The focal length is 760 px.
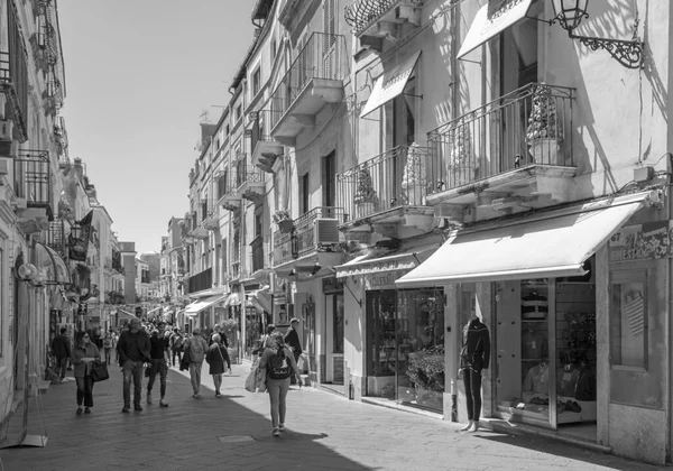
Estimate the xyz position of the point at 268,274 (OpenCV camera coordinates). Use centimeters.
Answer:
(-213, 121, 2386)

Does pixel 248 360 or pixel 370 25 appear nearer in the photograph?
pixel 370 25

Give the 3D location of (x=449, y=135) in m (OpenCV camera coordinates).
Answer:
(1.67, -1.49, 11.29)

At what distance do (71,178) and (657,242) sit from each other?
1485 inches

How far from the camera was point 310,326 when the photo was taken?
19.0 metres

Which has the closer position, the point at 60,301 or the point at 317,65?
the point at 317,65

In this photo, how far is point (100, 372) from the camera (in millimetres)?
14023

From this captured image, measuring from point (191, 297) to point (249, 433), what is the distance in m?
33.6

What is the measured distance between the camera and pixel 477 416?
10.4 metres

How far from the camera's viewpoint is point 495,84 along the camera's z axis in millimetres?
10688

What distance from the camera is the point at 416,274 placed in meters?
10.6

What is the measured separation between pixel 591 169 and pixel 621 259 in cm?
113

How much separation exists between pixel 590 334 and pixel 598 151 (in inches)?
96.1

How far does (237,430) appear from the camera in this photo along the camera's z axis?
445 inches

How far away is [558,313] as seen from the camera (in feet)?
31.9

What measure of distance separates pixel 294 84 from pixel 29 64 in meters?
6.24

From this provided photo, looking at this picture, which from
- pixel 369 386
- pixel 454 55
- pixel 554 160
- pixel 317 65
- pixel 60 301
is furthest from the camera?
pixel 60 301

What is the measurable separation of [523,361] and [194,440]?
15.4 ft

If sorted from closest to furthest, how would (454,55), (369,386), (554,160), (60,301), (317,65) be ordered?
(554,160), (454,55), (369,386), (317,65), (60,301)

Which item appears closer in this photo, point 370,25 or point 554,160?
point 554,160

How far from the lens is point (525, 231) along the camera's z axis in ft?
31.1

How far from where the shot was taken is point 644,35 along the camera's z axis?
315 inches

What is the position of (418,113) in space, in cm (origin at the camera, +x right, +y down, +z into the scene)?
(141, -208, 1303)
